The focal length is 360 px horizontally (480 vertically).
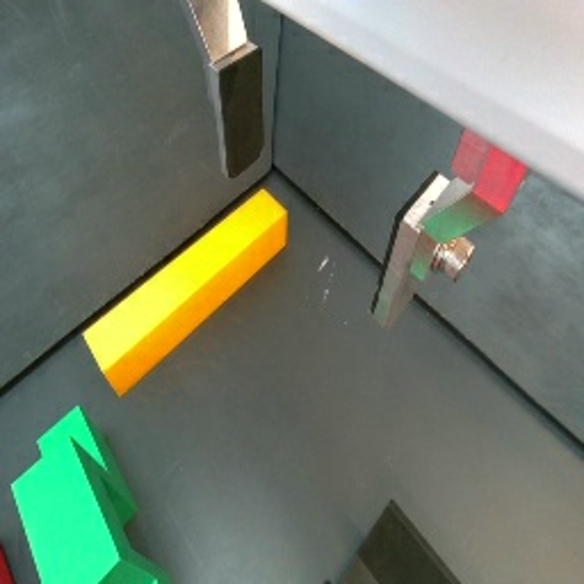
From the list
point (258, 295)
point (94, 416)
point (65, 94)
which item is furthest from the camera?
point (258, 295)

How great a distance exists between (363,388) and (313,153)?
195 mm

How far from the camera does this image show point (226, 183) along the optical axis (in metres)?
0.406

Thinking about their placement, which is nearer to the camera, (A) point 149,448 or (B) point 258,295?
(A) point 149,448

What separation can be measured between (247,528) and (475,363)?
0.747 feet

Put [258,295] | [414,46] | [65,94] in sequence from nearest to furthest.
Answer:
[414,46], [65,94], [258,295]

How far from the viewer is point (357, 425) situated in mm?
299

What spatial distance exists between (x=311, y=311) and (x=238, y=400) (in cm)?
9.7

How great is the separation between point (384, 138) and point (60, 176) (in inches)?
10.61

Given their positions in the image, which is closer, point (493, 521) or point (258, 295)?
point (493, 521)

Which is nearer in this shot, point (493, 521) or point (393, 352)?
point (493, 521)

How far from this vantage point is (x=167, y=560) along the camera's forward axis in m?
0.253

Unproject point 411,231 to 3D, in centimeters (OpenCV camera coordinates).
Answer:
(3.9, -1.4, 10.9)

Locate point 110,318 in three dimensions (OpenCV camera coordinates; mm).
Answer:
(-148, 15, 302)

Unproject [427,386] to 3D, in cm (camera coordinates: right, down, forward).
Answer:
(12.6, 6.1, 31.6)

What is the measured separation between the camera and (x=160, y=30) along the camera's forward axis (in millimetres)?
281

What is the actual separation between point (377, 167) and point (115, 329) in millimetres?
258

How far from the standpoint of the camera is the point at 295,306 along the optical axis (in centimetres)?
35.4

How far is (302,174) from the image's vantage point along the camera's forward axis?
1.362 feet

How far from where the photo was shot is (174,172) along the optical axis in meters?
0.352

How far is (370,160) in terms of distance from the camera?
339 mm

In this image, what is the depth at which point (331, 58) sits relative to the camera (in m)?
0.320

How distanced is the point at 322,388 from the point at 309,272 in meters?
0.100
